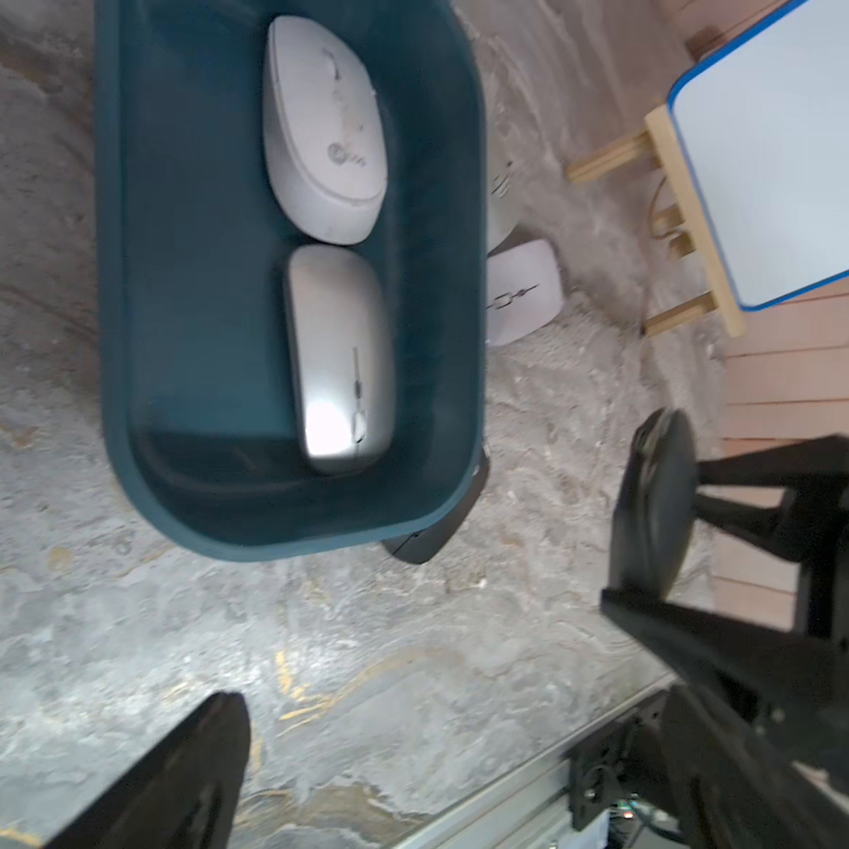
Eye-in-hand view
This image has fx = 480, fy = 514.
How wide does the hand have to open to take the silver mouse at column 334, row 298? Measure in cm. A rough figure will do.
5 centimeters
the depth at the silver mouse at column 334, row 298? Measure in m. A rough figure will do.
0.24 meters
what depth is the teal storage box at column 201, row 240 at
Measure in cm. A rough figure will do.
21 centimeters
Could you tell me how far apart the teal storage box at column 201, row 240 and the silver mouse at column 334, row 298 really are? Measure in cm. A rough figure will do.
6 centimeters
